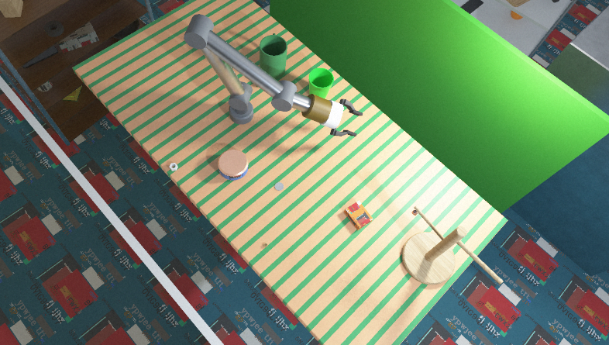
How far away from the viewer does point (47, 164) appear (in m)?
2.239

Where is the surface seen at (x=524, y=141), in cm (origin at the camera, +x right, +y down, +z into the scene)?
(66.1, -9.4, 138.3)

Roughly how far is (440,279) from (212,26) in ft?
2.824

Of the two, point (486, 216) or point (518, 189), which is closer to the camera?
point (486, 216)

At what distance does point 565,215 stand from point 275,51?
1.574 m

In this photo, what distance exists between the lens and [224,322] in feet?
6.551

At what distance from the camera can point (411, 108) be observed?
1681 mm

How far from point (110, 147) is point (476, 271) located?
1.916 m

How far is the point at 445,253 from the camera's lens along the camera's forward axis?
1.231m

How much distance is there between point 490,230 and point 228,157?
30.05 inches

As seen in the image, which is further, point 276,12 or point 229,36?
point 276,12

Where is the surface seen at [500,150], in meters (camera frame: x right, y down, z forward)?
(0.631, -0.073, 1.476)

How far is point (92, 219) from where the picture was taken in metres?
2.140

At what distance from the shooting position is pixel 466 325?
2094mm

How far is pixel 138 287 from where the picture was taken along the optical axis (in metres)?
2.027

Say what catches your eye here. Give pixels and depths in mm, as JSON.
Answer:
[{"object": "mug", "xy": [273, 49], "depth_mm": 1433}, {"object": "cup", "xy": [320, 81], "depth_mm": 1419}, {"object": "can", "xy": [233, 164], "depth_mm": 1262}, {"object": "box", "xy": [358, 215], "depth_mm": 1248}]

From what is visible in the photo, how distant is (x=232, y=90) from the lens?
1237 mm

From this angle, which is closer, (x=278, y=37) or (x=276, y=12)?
(x=278, y=37)
